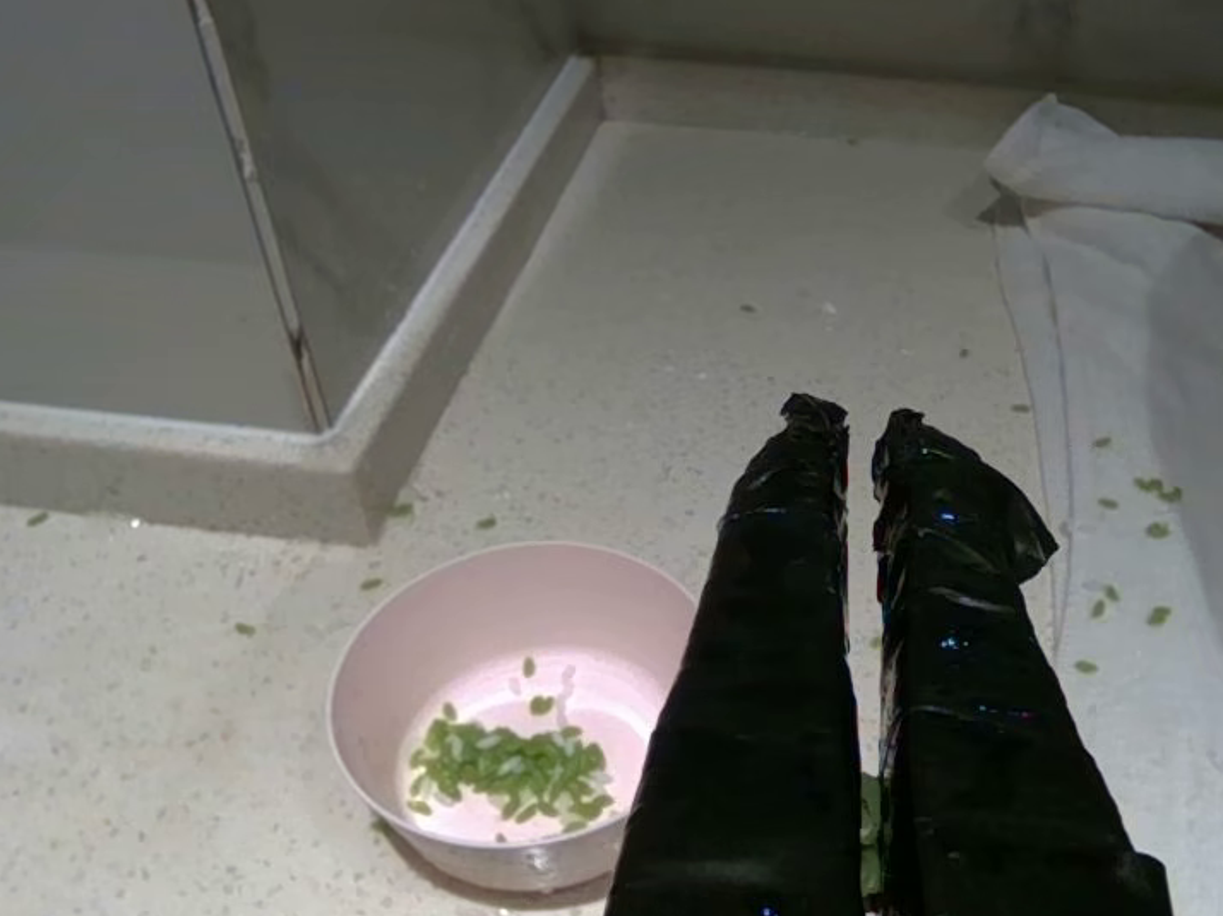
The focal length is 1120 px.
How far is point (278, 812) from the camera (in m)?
0.357
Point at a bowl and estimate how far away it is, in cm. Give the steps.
Location: (511, 709)
Opposite edges: (443, 872), (547, 543)
Apparent size = sqrt((547 - 443)^2 + (872 - 543)^2) = 345 px
Real size: about 11.4 cm
Distance from the camera = focal length * real size / apparent size = 1120 * 11.4 / 345 = 37.0 cm
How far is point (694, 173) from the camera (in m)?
0.680
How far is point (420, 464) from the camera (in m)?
0.478
